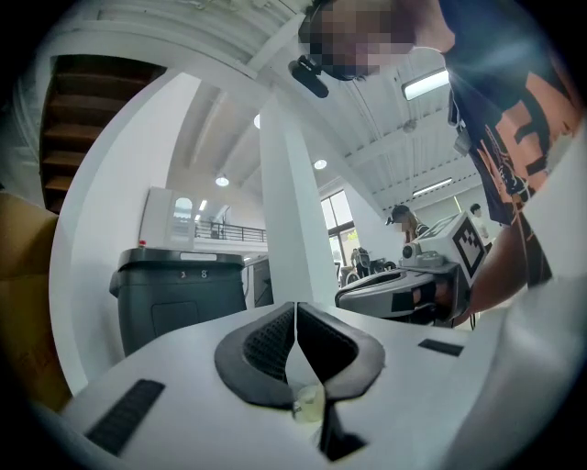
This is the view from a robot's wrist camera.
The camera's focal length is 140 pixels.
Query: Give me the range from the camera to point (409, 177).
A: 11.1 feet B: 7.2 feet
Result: B
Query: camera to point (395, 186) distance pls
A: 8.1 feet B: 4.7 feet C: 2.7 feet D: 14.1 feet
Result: A
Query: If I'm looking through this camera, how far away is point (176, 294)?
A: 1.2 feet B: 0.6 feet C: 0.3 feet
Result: A
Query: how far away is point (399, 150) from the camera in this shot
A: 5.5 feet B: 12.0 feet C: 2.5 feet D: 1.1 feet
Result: A
